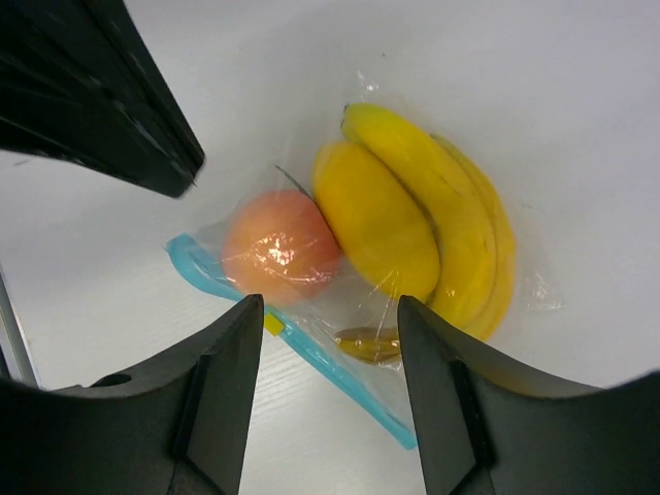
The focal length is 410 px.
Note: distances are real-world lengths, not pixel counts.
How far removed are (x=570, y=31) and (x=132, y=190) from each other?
1.193 feet

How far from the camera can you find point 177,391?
69 mm

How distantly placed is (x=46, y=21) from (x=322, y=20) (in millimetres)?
288

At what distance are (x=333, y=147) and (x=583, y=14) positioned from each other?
0.233 meters

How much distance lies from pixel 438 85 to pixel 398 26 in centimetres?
5.7

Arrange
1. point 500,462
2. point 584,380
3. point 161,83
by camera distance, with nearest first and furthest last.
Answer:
point 500,462 → point 161,83 → point 584,380

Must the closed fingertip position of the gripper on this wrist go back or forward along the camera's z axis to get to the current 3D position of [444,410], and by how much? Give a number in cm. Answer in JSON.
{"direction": "back", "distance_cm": 6.1}

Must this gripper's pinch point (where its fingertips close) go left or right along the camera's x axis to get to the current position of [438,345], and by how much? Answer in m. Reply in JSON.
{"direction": "right", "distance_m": 0.026}

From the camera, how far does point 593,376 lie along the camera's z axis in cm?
29.3

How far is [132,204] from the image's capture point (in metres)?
0.311

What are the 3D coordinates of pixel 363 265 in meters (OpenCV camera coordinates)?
(0.018, 0.008, 0.247)

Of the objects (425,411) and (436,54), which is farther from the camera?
(436,54)

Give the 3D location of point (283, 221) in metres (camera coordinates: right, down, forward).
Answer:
(-0.031, -0.018, 0.243)

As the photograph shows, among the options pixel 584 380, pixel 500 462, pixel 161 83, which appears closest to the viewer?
pixel 500 462

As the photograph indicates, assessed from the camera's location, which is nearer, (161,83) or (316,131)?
(161,83)

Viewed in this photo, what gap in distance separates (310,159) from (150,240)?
5.45 inches

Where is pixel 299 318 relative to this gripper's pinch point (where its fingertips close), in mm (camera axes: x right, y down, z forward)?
(-22, 27, 131)

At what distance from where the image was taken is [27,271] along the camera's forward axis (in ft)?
1.017

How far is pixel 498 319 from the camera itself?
256 millimetres

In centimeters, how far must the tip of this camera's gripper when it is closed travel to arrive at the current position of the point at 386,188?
11.7

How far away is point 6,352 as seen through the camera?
305mm

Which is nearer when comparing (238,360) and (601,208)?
(238,360)

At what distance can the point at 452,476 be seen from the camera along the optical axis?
84 millimetres

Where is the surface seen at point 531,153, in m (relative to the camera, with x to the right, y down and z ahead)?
(0.150, -0.075, 0.306)

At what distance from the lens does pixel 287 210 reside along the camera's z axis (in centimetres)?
24.5

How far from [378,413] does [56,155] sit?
10.13 inches

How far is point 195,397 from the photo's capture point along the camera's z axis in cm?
7.8
